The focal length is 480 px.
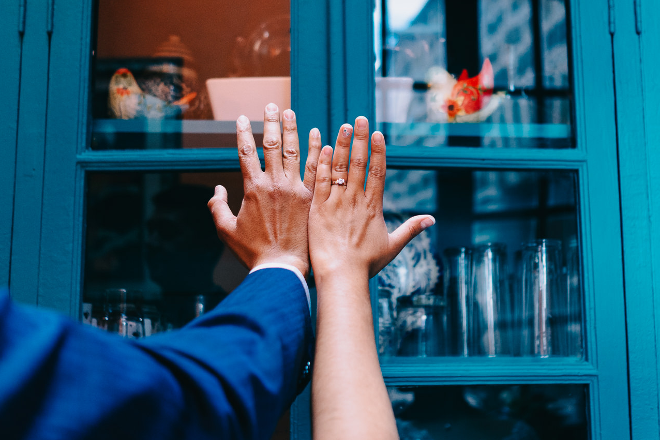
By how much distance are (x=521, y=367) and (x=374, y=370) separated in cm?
47

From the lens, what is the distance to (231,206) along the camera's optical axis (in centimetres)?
98

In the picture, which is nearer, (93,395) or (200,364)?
(93,395)

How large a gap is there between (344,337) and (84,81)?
0.70m

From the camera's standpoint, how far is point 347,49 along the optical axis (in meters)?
0.89

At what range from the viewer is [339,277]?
0.61 m

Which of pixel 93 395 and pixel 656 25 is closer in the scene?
pixel 93 395

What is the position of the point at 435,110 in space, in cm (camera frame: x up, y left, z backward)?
(23, -22, -101)

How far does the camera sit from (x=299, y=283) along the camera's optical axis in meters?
0.56

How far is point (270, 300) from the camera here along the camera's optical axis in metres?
0.50

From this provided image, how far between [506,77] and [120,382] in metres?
1.01

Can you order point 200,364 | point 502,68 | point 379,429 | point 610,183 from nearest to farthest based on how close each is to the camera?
point 200,364, point 379,429, point 610,183, point 502,68

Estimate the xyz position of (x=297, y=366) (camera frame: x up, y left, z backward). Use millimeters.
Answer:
(-149, 33, -488)

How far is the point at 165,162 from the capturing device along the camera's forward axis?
88cm

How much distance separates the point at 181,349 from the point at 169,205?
0.88 m

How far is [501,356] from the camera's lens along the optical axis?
3.02 ft

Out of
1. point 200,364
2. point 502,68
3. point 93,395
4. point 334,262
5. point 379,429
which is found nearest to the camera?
point 93,395

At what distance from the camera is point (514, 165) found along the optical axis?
91cm

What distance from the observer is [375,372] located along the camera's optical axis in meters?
0.51

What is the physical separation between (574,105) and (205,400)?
2.87ft

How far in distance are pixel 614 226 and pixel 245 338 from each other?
2.47 ft

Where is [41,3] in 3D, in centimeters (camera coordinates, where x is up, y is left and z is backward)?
(39, 52, -87)

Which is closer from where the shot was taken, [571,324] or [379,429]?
[379,429]
